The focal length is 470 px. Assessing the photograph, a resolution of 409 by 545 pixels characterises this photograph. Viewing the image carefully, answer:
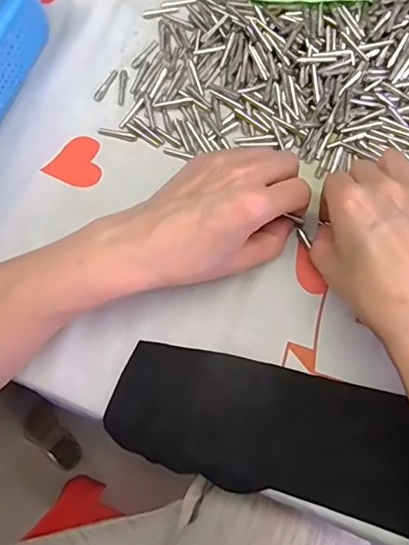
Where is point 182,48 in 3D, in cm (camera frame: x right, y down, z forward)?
(-1.8, -17.6, 35.2)

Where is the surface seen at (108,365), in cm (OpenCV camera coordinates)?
(-5.8, 5.5, 30.7)

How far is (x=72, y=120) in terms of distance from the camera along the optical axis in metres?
0.345

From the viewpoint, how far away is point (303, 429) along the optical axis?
28.6 centimetres

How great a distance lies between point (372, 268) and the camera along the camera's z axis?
0.232m

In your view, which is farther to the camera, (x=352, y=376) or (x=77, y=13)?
(x=77, y=13)

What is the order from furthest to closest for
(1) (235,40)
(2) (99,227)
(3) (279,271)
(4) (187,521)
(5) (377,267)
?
(4) (187,521), (1) (235,40), (3) (279,271), (2) (99,227), (5) (377,267)

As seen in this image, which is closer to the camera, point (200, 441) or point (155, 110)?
point (200, 441)

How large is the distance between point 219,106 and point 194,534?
34.0 centimetres

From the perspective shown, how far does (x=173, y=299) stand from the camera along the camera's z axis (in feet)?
1.025

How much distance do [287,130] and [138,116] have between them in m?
0.110

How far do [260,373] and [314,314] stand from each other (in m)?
0.050

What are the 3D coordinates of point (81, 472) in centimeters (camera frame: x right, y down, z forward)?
(-23.6, 38.2, 101.8)

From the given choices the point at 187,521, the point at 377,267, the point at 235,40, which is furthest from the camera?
the point at 187,521

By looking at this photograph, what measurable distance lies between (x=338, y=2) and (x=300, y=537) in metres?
0.394

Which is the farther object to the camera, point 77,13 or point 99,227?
point 77,13

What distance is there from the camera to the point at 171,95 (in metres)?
0.344

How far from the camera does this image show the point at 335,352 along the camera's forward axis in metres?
0.294

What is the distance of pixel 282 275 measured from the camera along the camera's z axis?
1.004ft

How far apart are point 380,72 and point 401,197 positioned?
0.467 feet

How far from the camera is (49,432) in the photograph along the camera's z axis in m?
1.021

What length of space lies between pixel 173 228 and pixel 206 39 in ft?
0.580

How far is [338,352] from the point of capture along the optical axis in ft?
0.964
